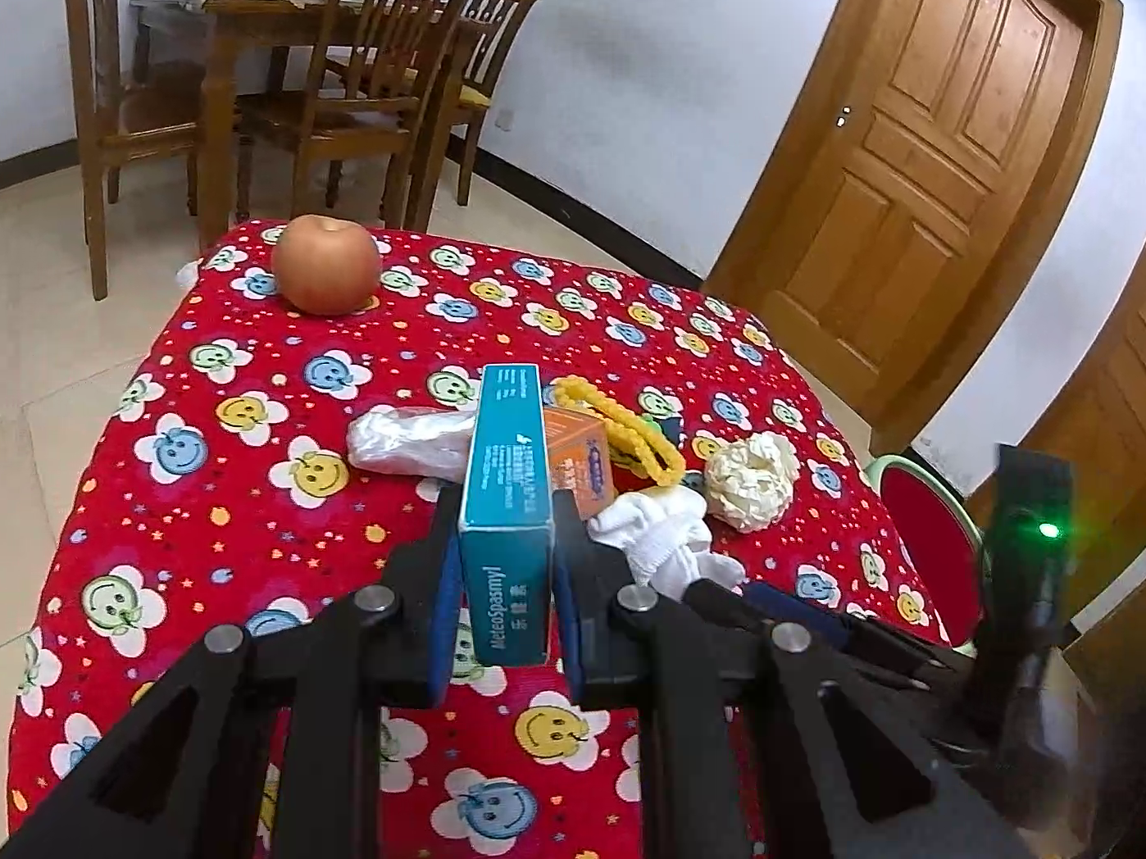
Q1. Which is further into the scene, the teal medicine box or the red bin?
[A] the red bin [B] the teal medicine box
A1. A

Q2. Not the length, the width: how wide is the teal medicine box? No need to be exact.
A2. 18 mm

